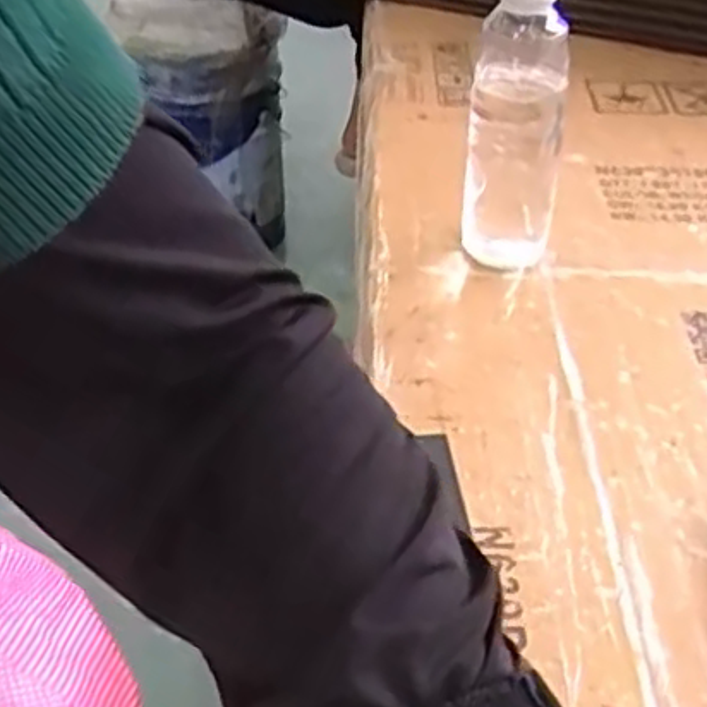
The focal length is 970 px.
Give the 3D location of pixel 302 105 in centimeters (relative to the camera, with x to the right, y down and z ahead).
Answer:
(-8.9, -44.5, 176.7)

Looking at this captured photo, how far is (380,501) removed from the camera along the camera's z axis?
0.264m

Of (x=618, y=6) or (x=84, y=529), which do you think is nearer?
(x=84, y=529)

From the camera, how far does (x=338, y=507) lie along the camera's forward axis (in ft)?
0.857

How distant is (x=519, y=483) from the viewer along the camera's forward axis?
0.479 m

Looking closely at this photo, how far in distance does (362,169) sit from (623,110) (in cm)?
21.7

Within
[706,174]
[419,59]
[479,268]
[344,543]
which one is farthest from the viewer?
[419,59]

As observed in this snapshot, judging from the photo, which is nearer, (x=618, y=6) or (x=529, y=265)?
(x=529, y=265)

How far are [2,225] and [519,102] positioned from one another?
0.370m

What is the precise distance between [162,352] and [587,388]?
319 mm

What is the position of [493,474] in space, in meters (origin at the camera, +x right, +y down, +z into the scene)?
(0.070, 0.060, 0.480)

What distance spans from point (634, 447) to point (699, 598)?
0.096 meters

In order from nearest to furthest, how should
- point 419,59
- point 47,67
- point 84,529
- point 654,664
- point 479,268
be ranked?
point 47,67
point 84,529
point 654,664
point 479,268
point 419,59

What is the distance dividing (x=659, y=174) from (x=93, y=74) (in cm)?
54.2

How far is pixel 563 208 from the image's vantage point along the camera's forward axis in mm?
667

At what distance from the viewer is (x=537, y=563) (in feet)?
1.439

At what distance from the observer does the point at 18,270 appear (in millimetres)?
233

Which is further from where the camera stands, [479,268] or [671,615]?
[479,268]

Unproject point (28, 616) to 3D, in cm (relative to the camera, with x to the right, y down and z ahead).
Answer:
(-14.5, 11.8, 44.3)

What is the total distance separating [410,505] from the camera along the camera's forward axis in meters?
0.267

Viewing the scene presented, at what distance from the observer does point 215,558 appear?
0.274 m

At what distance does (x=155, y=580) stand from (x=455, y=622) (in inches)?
3.60

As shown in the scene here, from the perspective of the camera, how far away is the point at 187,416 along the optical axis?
26.7 cm
